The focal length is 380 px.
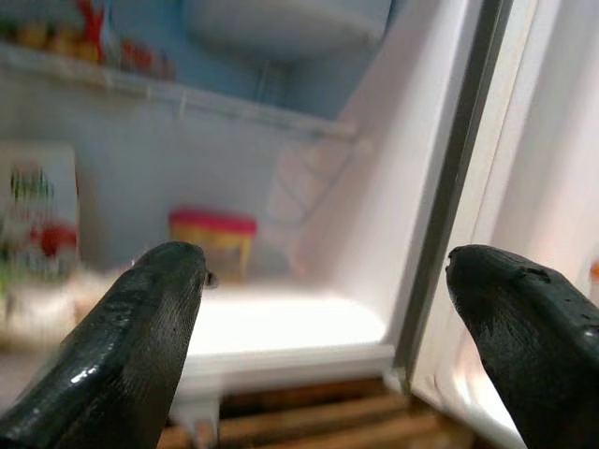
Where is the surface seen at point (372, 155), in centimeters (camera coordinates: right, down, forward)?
(7.6, -6.5, 38.3)

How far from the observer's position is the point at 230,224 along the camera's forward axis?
0.430 meters

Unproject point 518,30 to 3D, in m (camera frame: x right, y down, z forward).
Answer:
(0.140, -0.120, 0.237)

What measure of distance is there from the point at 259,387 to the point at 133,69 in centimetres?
33.3

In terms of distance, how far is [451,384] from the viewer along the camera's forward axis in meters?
0.240

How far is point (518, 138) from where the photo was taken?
0.258m

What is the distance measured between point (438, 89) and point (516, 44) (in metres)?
0.083

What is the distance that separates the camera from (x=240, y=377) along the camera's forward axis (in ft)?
0.984

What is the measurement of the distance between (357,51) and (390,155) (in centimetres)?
13.1

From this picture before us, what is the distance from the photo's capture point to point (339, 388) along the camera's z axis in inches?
13.02

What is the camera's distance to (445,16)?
1.048 ft

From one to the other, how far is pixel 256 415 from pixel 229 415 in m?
0.021

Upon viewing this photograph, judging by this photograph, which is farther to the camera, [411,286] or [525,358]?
[411,286]

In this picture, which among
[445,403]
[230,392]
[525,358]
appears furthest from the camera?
[230,392]

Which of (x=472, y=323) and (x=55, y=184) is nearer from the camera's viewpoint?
(x=472, y=323)

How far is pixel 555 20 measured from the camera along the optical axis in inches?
9.72

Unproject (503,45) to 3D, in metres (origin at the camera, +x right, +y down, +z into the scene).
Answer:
(0.129, -0.110, 0.236)

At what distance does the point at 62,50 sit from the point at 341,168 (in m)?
0.280

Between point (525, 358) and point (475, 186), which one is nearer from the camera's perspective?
point (525, 358)

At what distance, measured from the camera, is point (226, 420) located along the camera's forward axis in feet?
0.897

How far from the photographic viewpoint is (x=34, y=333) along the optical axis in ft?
0.776

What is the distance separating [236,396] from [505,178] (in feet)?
0.850

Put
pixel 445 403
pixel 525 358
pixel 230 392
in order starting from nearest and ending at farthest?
pixel 525 358, pixel 445 403, pixel 230 392
